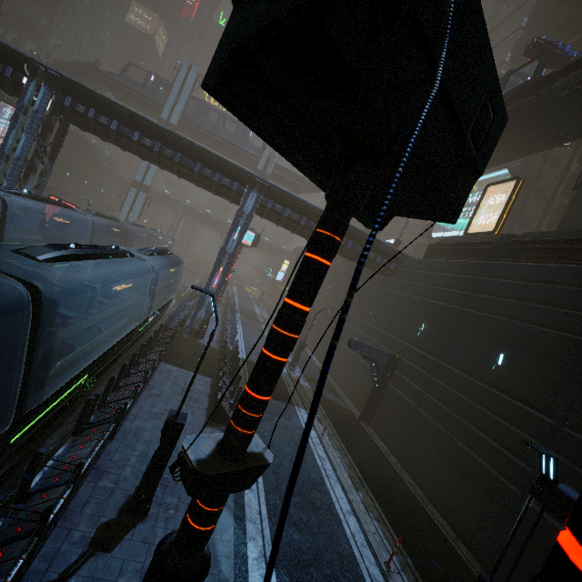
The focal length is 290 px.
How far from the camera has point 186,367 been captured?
1580 centimetres

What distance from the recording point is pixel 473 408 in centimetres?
1318

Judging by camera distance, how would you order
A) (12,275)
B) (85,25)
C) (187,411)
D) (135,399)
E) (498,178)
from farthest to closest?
(85,25) → (498,178) → (187,411) → (135,399) → (12,275)

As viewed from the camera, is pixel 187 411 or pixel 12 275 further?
pixel 187 411

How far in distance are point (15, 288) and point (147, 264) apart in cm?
830

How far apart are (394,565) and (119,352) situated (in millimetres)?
12273

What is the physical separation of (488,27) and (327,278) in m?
62.9

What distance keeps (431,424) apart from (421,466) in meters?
2.15

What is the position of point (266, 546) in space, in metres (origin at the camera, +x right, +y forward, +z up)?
(-0.64, 7.72, -6.79)

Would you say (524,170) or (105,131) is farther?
(524,170)

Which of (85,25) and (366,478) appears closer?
(366,478)

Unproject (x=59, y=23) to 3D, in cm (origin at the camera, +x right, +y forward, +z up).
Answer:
(-4255, 5350, 4924)

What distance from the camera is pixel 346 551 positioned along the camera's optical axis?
8.68 meters

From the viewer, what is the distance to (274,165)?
4356 cm

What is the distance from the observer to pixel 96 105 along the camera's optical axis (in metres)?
17.6

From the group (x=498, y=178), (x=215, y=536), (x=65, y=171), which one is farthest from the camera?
(x=65, y=171)

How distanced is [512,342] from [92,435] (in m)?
16.2

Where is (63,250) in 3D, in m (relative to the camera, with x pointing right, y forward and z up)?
(-5.55, 7.09, 0.99)

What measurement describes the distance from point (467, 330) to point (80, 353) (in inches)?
664

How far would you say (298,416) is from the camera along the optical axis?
52.5ft

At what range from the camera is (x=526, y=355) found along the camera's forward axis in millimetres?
12242

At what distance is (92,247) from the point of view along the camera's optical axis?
8.80 meters

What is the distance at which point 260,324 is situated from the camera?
35.9 m
